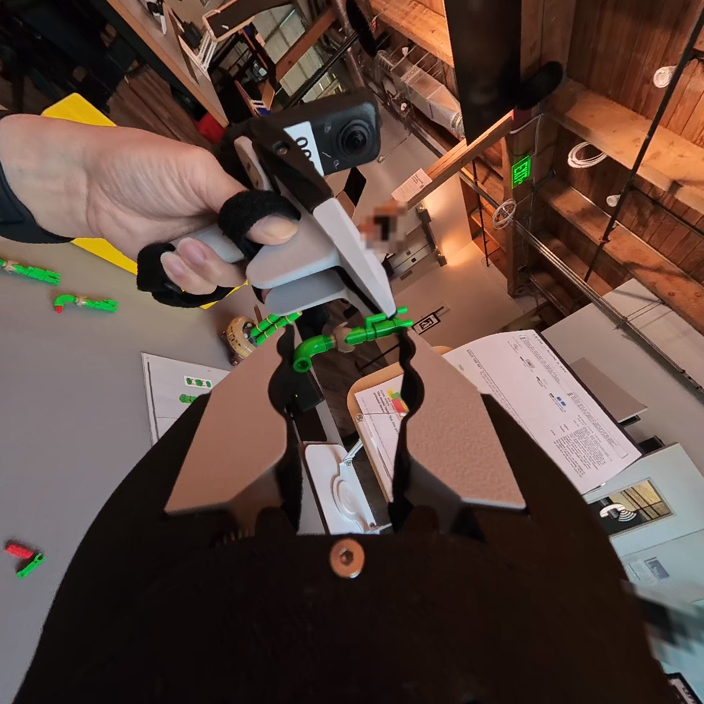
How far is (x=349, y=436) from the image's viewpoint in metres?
2.26

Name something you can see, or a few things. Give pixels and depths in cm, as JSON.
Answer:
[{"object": "grey table", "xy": [76, 419], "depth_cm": 29.2}, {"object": "open instruction booklet", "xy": [171, 385], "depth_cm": 40.5}, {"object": "curved green elbow", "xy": [306, 352], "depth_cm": 12.9}]

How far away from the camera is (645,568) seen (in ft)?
10.54

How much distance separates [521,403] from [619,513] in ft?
13.92

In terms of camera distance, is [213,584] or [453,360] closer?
[213,584]

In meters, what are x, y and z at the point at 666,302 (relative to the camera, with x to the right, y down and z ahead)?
(3.419, -0.540, 3.208)

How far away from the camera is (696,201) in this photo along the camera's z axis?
2302mm

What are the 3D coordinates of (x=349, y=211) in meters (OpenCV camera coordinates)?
(-0.017, -1.163, 2.449)

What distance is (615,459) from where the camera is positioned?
467mm

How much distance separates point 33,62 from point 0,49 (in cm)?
10.0

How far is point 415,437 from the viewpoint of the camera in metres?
0.08

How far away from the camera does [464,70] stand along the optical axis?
254.6 centimetres

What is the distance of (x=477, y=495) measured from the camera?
6.4 cm

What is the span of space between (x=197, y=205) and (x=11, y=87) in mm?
2157

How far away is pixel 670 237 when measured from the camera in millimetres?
3056

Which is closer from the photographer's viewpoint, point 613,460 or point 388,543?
point 388,543

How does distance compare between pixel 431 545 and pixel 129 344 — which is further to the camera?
pixel 129 344

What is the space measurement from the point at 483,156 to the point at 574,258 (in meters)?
2.20
